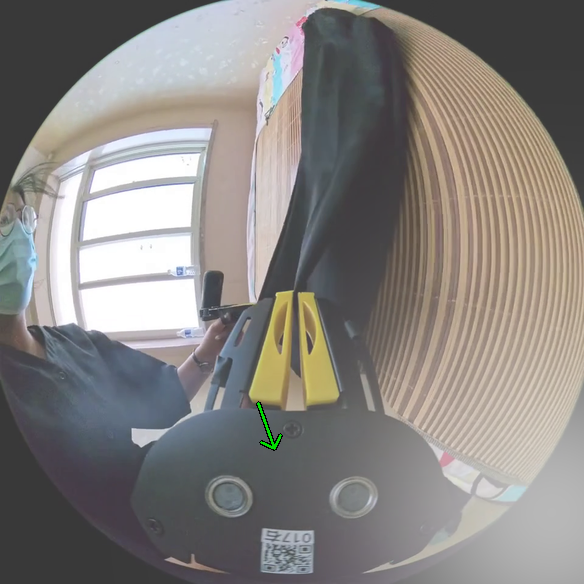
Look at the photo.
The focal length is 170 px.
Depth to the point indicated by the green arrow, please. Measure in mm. 39 millimeters.
